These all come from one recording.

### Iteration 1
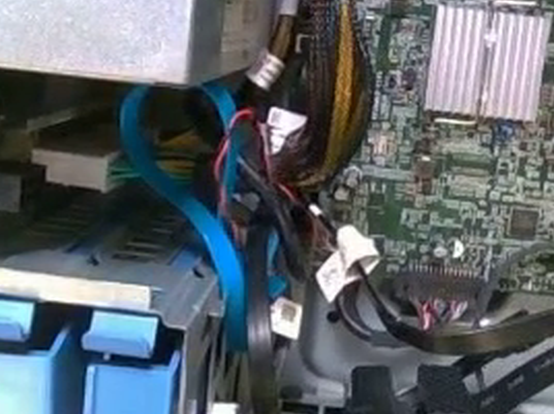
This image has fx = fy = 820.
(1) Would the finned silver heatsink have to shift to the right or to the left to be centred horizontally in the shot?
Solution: left

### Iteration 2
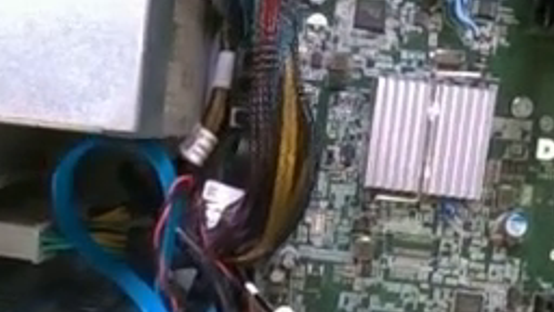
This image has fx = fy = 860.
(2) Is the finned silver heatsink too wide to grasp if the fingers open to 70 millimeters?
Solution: No
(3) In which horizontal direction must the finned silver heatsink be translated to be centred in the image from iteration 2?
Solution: left
